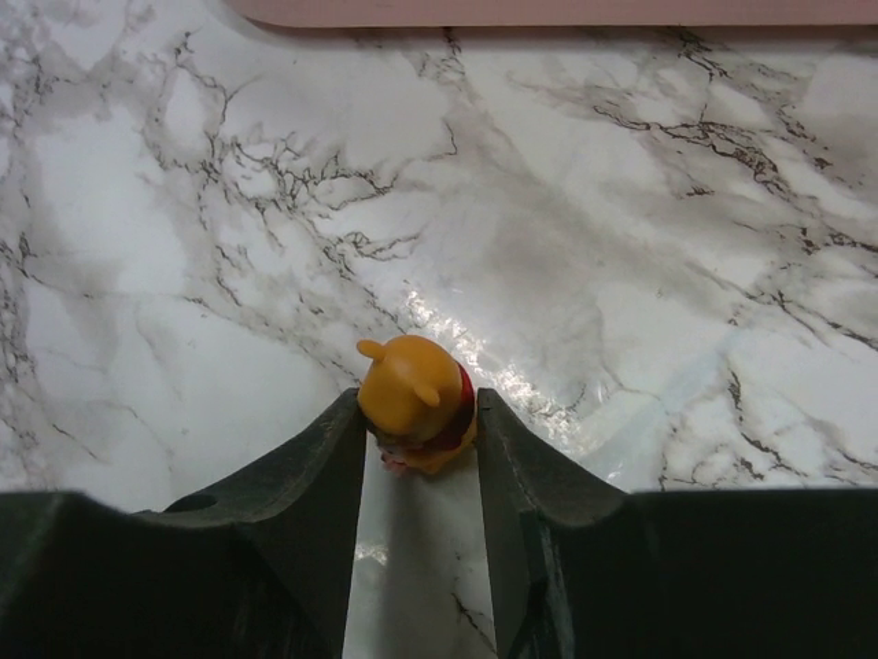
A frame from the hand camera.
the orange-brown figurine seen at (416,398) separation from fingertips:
2.7 cm.
